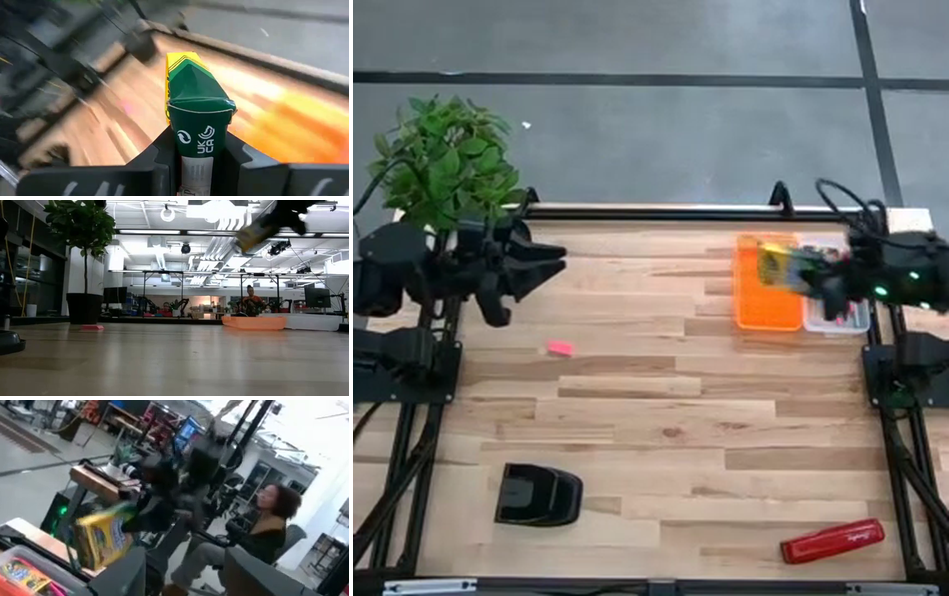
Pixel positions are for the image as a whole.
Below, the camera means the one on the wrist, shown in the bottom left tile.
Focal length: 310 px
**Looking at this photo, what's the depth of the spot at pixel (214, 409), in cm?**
537.2

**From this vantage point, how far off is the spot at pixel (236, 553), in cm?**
9.9

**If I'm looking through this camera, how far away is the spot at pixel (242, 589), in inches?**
3.5

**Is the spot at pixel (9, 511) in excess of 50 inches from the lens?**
yes

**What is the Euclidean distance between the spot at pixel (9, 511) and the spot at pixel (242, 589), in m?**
3.108

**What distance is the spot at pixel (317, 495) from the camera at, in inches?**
204.3

